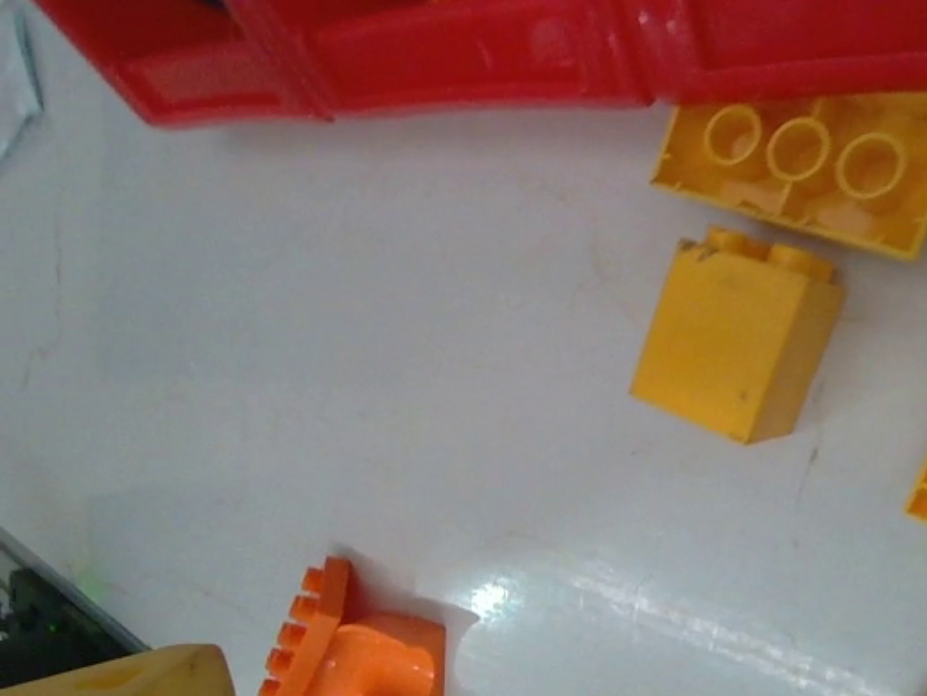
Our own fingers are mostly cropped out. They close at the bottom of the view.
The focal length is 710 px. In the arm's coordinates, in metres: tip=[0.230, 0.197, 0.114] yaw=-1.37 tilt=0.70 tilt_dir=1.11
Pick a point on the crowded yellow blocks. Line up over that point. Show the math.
Crowded yellow blocks: at (736, 336)
Going straight down, the gripper lands at: (803, 544)
Error right in the picture ≈ -0.006 m
Error up in the picture ≈ 0.050 m
Picture right, in the arm's axes = (cos(yaw), sin(yaw)) = (cos(-1.37), sin(-1.37)) = (0.199, -0.980)
Picture up, in the arm's axes = (-sin(yaw), cos(yaw)) = (0.980, 0.199)
Move = error right × picture right + error up × picture up = -0.006 × (0.199, -0.980) + 0.050 × (0.980, 0.199) = (0.048, 0.016) m
New position = tip + move = (0.230, 0.197) + (0.048, 0.016) = (0.278, 0.213) m
Length of the move = √(0.048² + 0.016²) = 0.051 m
Lined up before moving (within 0.02 m)? 0.051 ≥ 0.02, so no
